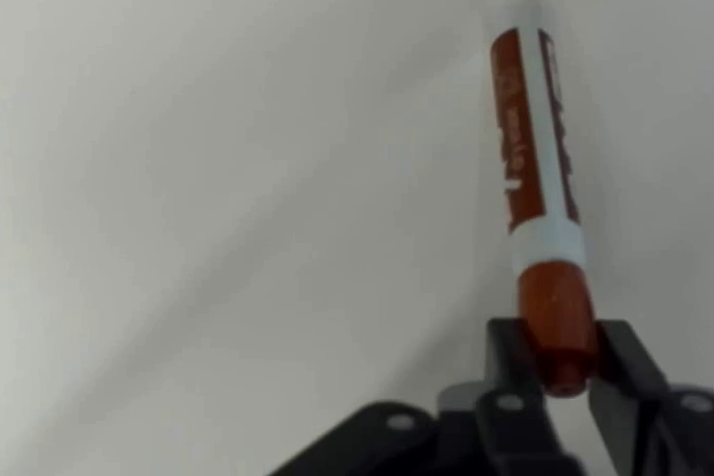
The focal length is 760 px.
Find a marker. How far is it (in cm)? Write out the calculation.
Pixel: (548, 249)
Edges: (508, 197), (570, 189)
Apparent size = √((570 - 508)² + (197 - 189)²) = 63 px
Actual size ≈ 1.6 cm
Depth = focal length · actual size / apparent size = 760 · 1.6 / 63 = 19.3 cm
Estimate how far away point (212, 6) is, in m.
0.20
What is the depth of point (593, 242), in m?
0.23
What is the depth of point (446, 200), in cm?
22.0
